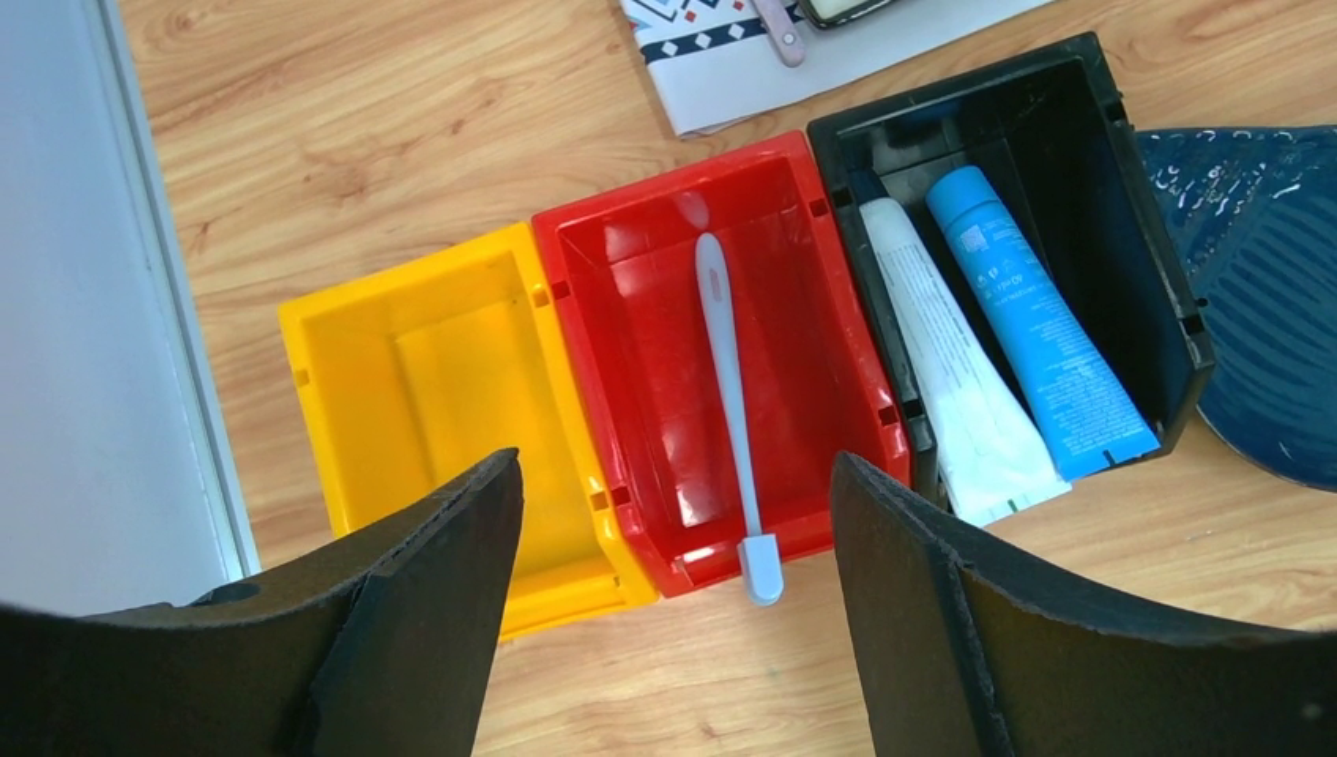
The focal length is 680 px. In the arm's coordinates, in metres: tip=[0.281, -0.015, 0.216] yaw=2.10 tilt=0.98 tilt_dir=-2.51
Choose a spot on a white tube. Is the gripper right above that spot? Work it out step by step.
White tube: pixel (995, 464)
Going straight down, the gripper lands at: (727, 450)
Gap right in the picture ≈ 0.117 m
Gap up in the picture ≈ -0.002 m
Picture right, in the arm's axes = (cos(yaw), sin(yaw)) = (cos(2.10), sin(2.10)) = (-0.505, 0.863)
Picture up, in the arm's axes = (-sin(yaw), cos(yaw)) = (-0.863, -0.505)
Move = gap right * picture right + gap up * picture up = 0.117 * (-0.505, 0.863) + (-0.002) * (-0.863, -0.505) = (-0.057, 0.102) m
Target = tip + move = (0.281, -0.015) + (-0.057, 0.102) = (0.224, 0.087) m
Length of the move = sqrt((-0.057)^2 + 0.102^2) = 0.117 m
Lined up (within 0.02 m)? 0.117 >= 0.02, so no
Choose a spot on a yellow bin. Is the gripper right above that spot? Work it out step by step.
Yellow bin: pixel (434, 379)
Going straight down, the gripper lands at: (727, 450)
Gap right in the picture ≈ -0.159 m
Gap up in the picture ≈ 0.036 m
Picture right, in the arm's axes = (cos(yaw), sin(yaw)) = (cos(2.10), sin(2.10)) = (-0.505, 0.863)
Picture up, in the arm's axes = (-sin(yaw), cos(yaw)) = (-0.863, -0.505)
Move = gap right * picture right + gap up * picture up = -0.159 * (-0.505, 0.863) + 0.036 * (-0.863, -0.505) = (0.049, -0.155) m
Target = tip + move = (0.281, -0.015) + (0.049, -0.155) = (0.330, -0.170) m
Length of the move = sqrt(0.049^2 + (-0.155)^2) = 0.163 m
Lined up (within 0.02 m)? 0.163 >= 0.02, so no
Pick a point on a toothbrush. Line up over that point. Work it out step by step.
Toothbrush: pixel (759, 548)
Going straight down, the gripper lands at: (727, 450)
Gap right in the picture ≈ 0.017 m
Gap up in the picture ≈ -0.039 m
Picture right, in the arm's axes = (cos(yaw), sin(yaw)) = (cos(2.10), sin(2.10)) = (-0.505, 0.863)
Picture up, in the arm's axes = (-sin(yaw), cos(yaw)) = (-0.863, -0.505)
Move = gap right * picture right + gap up * picture up = 0.017 * (-0.505, 0.863) + (-0.039) * (-0.863, -0.505) = (0.025, 0.034) m
Target = tip + move = (0.281, -0.015) + (0.025, 0.034) = (0.306, 0.019) m
Length of the move = sqrt(0.025^2 + 0.034^2) = 0.042 m
Lined up before the move (within 0.02 m)? 0.042 >= 0.02, so no
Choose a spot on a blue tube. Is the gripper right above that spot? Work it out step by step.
Blue tube: pixel (1098, 434)
Going straight down, the gripper lands at: (727, 450)
Gap right in the picture ≈ 0.159 m
Gap up in the picture ≈ 0.011 m
Picture right, in the arm's axes = (cos(yaw), sin(yaw)) = (cos(2.10), sin(2.10)) = (-0.505, 0.863)
Picture up, in the arm's axes = (-sin(yaw), cos(yaw)) = (-0.863, -0.505)
Move = gap right * picture right + gap up * picture up = 0.159 * (-0.505, 0.863) + 0.011 * (-0.863, -0.505) = (-0.090, 0.132) m
Target = tip + move = (0.281, -0.015) + (-0.090, 0.132) = (0.191, 0.117) m
Length of the move = sqrt((-0.090)^2 + 0.132^2) = 0.160 m
Lined up (within 0.02 m)? 0.160 >= 0.02, so no
